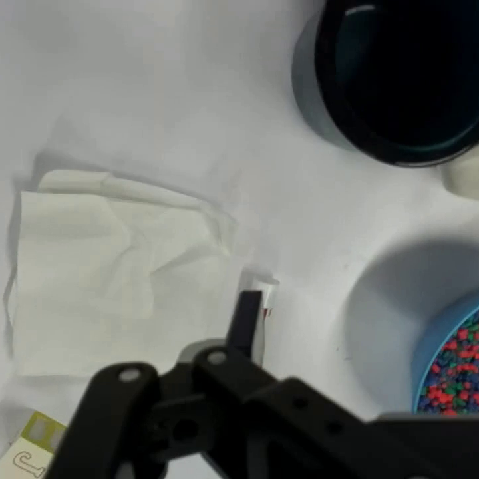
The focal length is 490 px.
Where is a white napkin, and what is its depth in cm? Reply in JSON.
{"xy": [126, 273], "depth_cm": 31.4}
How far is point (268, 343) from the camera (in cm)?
35.2
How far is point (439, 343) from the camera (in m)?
0.311
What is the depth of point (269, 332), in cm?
35.1
